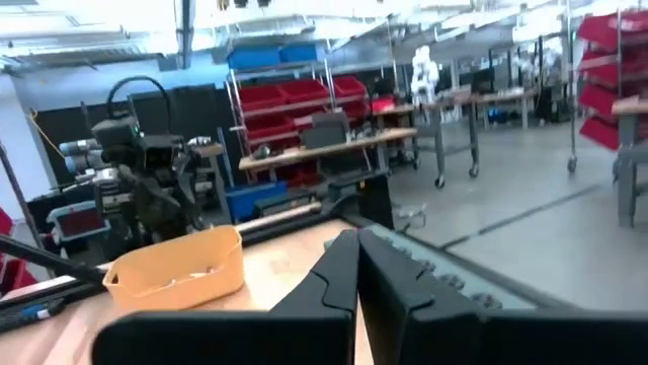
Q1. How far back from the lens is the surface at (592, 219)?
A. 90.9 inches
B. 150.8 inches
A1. A

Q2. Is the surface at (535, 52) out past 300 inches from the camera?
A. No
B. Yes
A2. A

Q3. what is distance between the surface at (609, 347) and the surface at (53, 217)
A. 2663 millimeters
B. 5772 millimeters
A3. A

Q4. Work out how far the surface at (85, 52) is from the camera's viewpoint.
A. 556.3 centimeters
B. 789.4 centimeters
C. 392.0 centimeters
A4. C

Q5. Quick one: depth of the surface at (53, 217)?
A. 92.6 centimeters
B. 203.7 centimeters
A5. B

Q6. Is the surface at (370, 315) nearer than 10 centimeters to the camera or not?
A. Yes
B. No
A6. A

